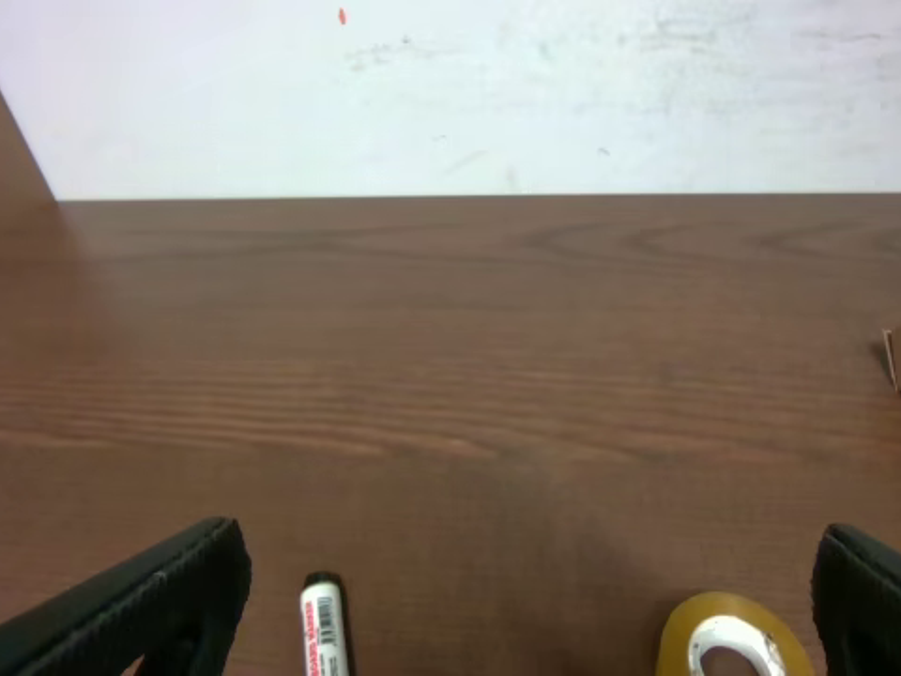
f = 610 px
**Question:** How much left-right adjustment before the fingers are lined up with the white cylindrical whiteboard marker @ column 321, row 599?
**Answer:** Roughly 8.3 centimeters left for the white cylindrical whiteboard marker @ column 321, row 599.

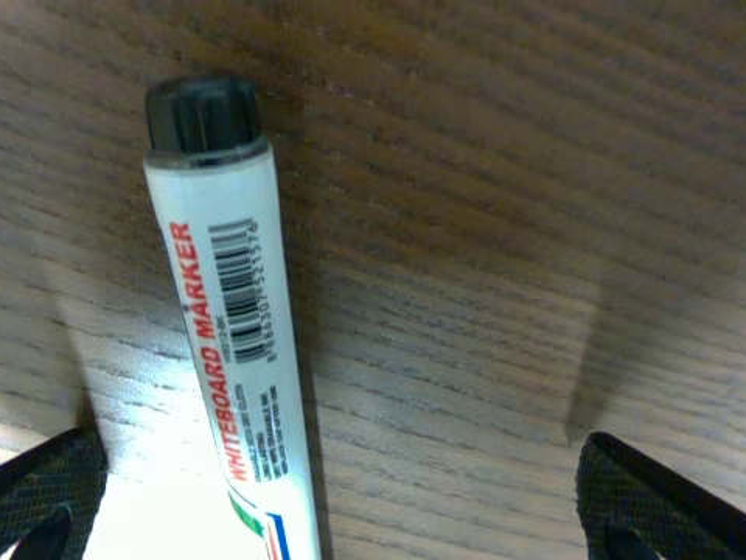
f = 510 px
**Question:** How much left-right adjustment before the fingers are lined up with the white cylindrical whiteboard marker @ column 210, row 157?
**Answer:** Roughly 1.3 centimeters left for the white cylindrical whiteboard marker @ column 210, row 157.

